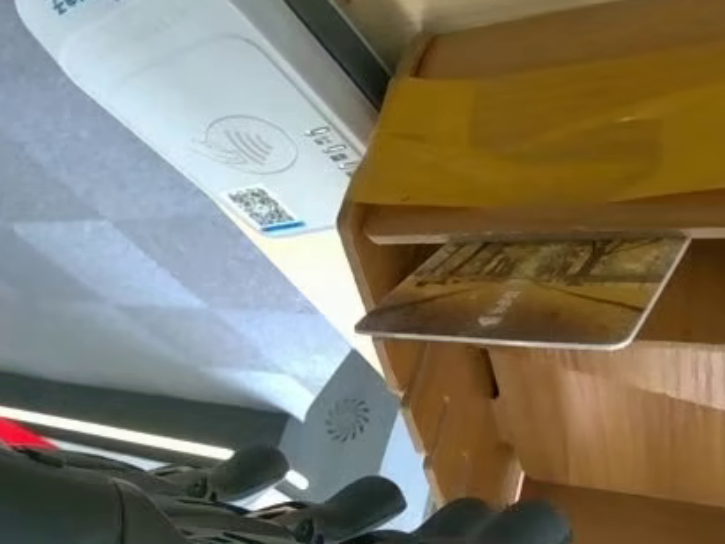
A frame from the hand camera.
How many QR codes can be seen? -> There is one QR code.
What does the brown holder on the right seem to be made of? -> Wood
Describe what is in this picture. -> A card with a golden-brown outdoor scene printed on it sticks out from a slot in a wooden holder that has yellow tape across it. To the left is a pale device with a contactless symbol and a QR code, above a grey surface. Black robotic fingers reach in along the bottom edge.
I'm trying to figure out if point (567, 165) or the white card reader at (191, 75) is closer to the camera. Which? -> point (567, 165)
